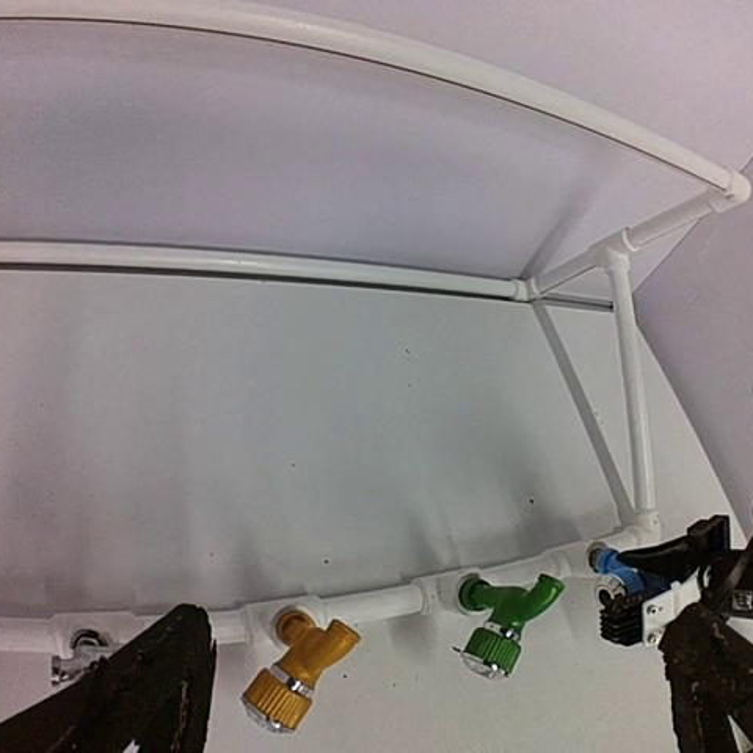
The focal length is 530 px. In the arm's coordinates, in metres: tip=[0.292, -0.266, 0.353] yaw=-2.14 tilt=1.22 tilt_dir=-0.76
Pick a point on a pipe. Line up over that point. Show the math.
Pipe: pixel (250, 22)
Spot straight below the gripper: (255, 702)
Error right in the image ≈ -0.121 m
Error up in the image ≈ 0.286 m
Image right, in the arm's axes = (cos(yaw), sin(yaw)) = (cos(-2.14), sin(-2.14)) = (-0.539, -0.842)
Image up, in the arm's axes = (-sin(yaw), cos(yaw)) = (0.842, -0.539)
Move = error right × image right + error up × image up = -0.121 × (-0.539, -0.842) + 0.286 × (0.842, -0.539) = (0.306, -0.052) m
Target = tip + move = (0.292, -0.266) + (0.306, -0.052) = (0.598, -0.318) m
Distance to move = √(0.306² + (-0.052)²) = 0.310 m
Already lined up (within 0.02 m)? 0.310 ≥ 0.02, so no
